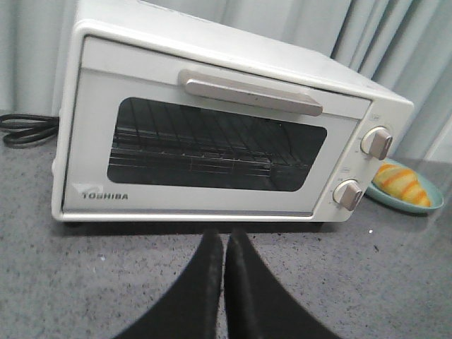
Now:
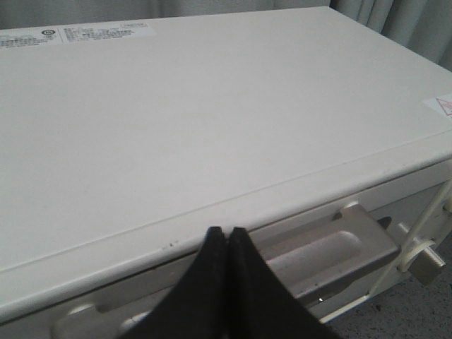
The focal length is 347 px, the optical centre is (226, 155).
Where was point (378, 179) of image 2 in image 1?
[313, 82]
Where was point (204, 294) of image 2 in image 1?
on the gripper
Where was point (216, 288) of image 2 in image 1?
on the gripper
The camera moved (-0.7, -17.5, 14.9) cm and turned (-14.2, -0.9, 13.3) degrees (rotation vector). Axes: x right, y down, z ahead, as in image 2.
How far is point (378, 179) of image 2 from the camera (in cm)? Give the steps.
Same point in image 1: (313, 82)
Lens distortion: small
Without the rotation = (313, 82) rotated by (14.2, 0.9, -13.3) degrees = (296, -36)
Parallax in y = -36 - 179 = -215 px
Pixels from centre = -36 - 155 = -191 px
Depth = (focal length * move down - pixels from centre * move ahead) / parallax = (347 * (-17.5) - (-191) * 14.9) / (-215) = (-6072.5 - (-2845.9)) / (-215) = -3226.6 / (-215) = 15.0 cm
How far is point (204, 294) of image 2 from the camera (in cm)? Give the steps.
Same point in image 1: it moves with the camera, so can't triangulate
Depth ≈ 7.5 cm
